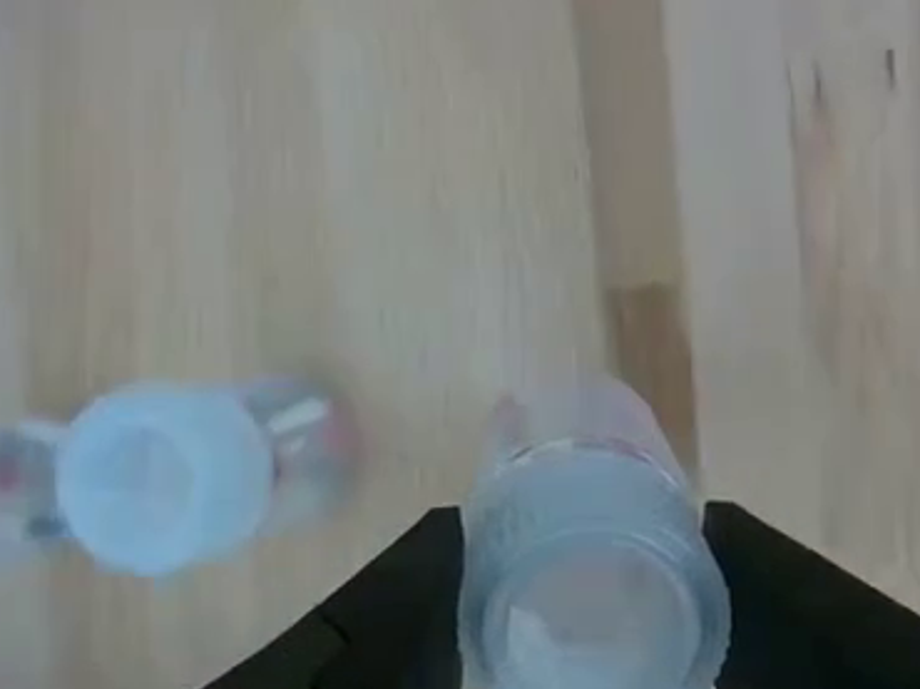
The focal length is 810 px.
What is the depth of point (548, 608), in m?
0.09
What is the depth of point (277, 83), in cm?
18.3
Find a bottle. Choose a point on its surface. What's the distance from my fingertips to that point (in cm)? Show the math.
Where the fingertips would meet: pixel (574, 547), depth ≈ 11.0 cm
Bottle: pixel (595, 598), depth ≈ 8.7 cm
Ahead = object depth - fingertip depth = 8.7 - 11.0 = -2.3 cm
Right of the fingertips ≈ 0.0 cm
Down from the fingertips ≈ 0.2 cm
Total distance = √(ahead² + right² + down²) = √((-2.3)² + 0.0² + 0.2²) = 2.3 cm
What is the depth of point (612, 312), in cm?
32.0
